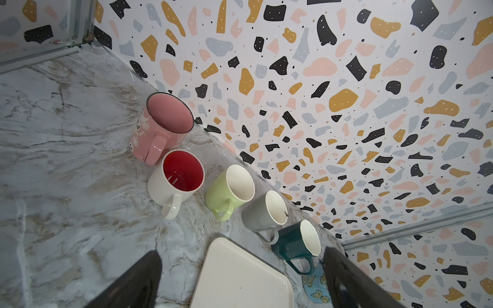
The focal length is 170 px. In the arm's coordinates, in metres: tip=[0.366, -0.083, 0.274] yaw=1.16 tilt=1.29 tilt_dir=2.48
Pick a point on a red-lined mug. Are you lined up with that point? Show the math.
Red-lined mug: at (177, 178)
Going straight down, the gripper lands at: (120, 299)
Gap right in the image ≈ 0.024 m
Gap up in the image ≈ 0.199 m
Image right, in the arm's axes = (cos(yaw), sin(yaw)) = (cos(1.16), sin(1.16)) = (0.399, 0.917)
Image up, in the arm's axes = (-sin(yaw), cos(yaw)) = (-0.917, 0.399)
Move = gap right * image right + gap up * image up = 0.024 * (0.399, 0.917) + 0.199 * (-0.917, 0.399) = (-0.173, 0.101) m
Target = tip + move = (0.366, -0.083) + (-0.173, 0.101) = (0.193, 0.018) m
Length of the move = sqrt((-0.173)^2 + 0.101^2) = 0.200 m
Lined up (within 0.02 m)? 0.200 >= 0.02, so no
